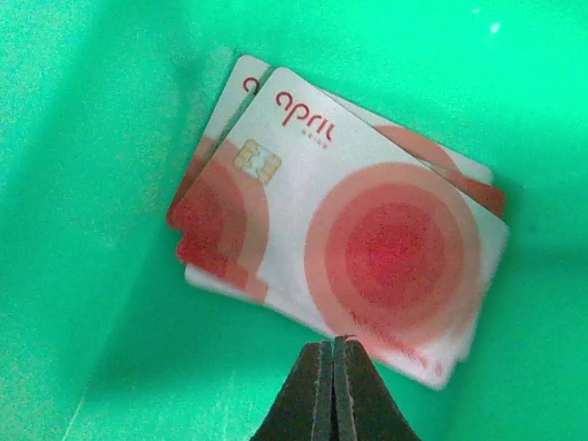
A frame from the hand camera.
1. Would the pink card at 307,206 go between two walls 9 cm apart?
yes
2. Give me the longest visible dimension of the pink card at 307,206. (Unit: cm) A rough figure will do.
9 cm
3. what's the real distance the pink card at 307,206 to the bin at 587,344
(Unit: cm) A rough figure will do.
8 cm
